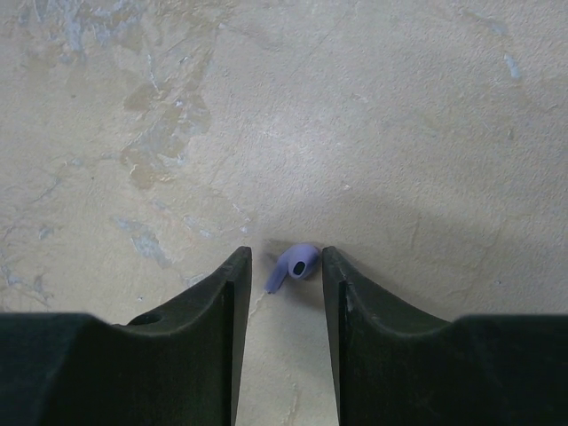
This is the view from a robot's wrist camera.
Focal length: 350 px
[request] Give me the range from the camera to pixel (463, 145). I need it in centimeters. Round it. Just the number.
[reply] 13
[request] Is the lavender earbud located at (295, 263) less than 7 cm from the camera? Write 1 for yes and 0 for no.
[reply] 0
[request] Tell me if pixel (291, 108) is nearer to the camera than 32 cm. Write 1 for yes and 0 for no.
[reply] 1
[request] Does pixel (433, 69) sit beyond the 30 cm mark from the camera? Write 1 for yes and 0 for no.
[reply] 0
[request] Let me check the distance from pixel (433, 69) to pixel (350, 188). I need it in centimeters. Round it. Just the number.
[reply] 5
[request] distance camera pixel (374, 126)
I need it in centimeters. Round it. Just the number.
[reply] 14
